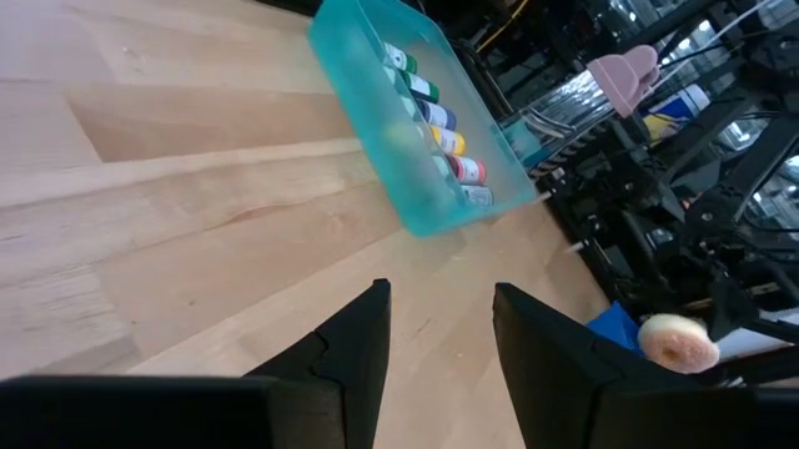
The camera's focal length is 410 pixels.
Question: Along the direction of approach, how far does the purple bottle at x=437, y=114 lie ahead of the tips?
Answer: 37.0 centimetres

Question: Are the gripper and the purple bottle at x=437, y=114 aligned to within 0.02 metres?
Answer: no

